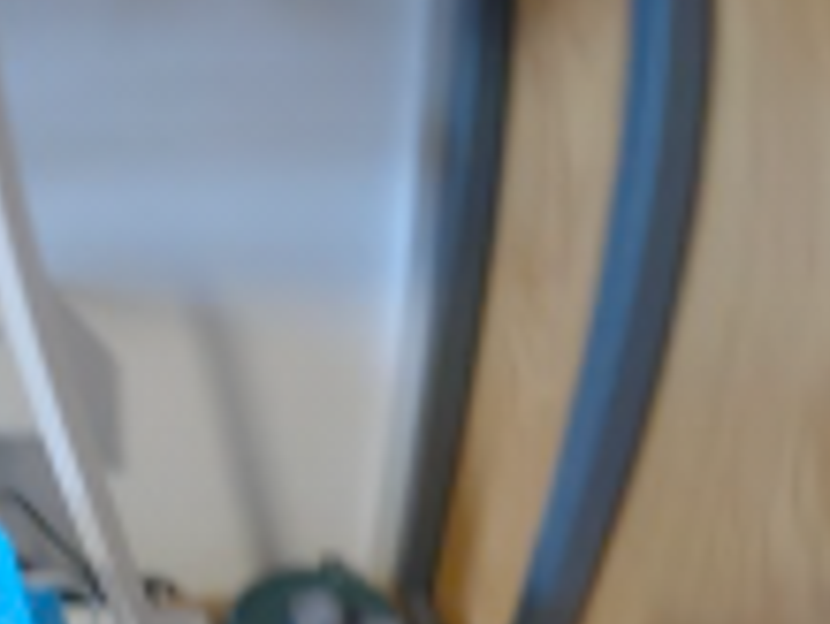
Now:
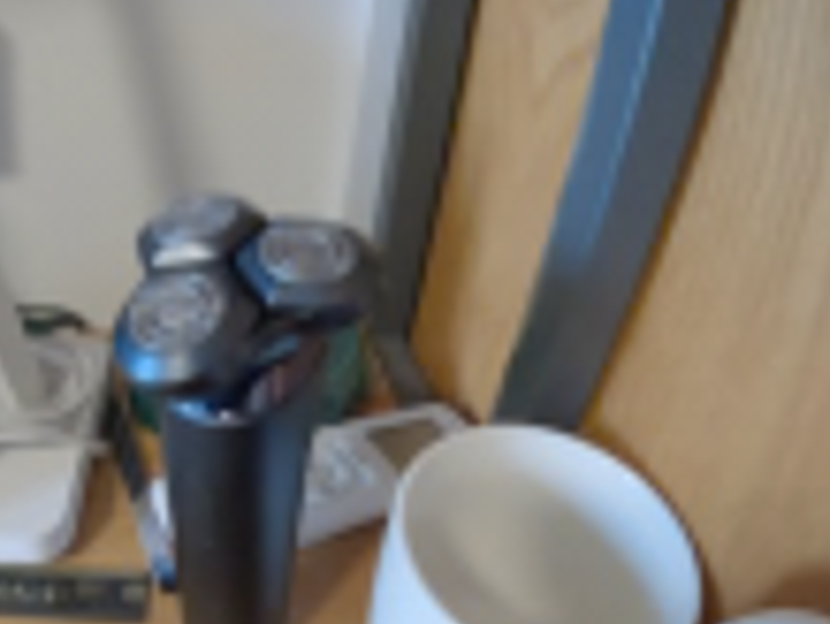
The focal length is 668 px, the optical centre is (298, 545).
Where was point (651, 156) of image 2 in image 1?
[588, 526]
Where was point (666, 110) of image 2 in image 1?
[599, 496]
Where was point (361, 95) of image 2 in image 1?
[390, 406]
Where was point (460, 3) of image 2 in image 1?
[466, 337]
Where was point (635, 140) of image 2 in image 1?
[578, 520]
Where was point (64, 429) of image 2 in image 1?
out of view
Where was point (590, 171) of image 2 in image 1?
[549, 536]
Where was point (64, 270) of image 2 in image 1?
[161, 545]
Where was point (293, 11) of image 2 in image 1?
[337, 340]
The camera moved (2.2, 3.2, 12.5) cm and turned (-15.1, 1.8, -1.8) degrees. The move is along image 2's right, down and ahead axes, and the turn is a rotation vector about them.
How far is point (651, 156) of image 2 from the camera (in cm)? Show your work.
Same point in image 1: (588, 526)
Lens distortion: too large to triangulate
Depth by eye ≈ 14.1 cm
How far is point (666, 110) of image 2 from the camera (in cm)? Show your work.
Same point in image 1: (599, 496)
Lens distortion: too large to triangulate
Depth by eye ≈ 12.9 cm
